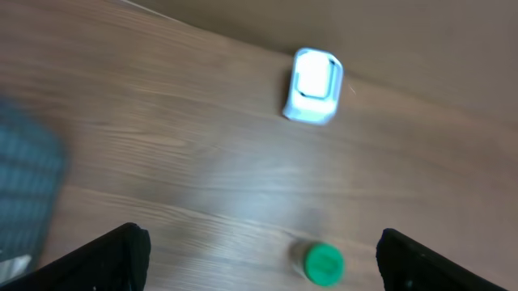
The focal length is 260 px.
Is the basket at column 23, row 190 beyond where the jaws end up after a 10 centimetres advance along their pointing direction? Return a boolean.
True
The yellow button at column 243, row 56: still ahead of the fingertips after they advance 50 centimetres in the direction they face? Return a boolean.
No yellow button visible.
